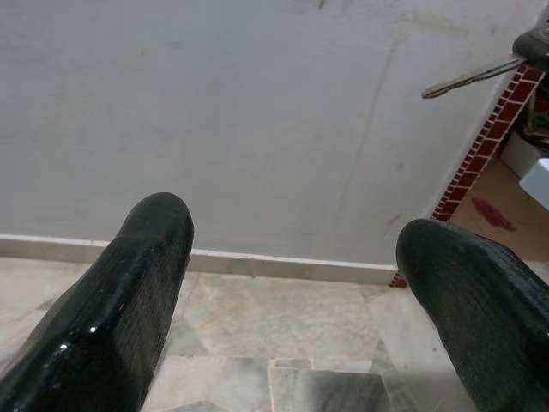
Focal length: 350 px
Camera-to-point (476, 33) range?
78.5 centimeters.
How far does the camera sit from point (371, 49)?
78.3 centimeters.
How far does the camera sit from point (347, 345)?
101.3 centimeters.
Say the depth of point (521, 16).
77.8 centimeters.
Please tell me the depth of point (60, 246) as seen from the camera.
100.8 centimeters.
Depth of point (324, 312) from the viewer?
109.3 centimeters.
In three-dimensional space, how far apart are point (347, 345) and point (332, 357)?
6.7 centimeters.
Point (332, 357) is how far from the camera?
97.5 centimeters.
